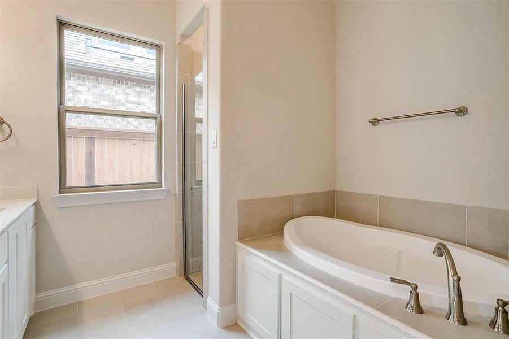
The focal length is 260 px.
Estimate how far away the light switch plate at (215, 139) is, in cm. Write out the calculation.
Endpoints: (215, 129), (214, 148)
True span ≈ 12.5 cm
Span in pixels = sqrt((215 - 214)^2 + (148 - 129)^2) = 19 px
Distance from the camera = focal length * true span / span in pixels = 260 * 12.5 / 19 = 171.1 cm
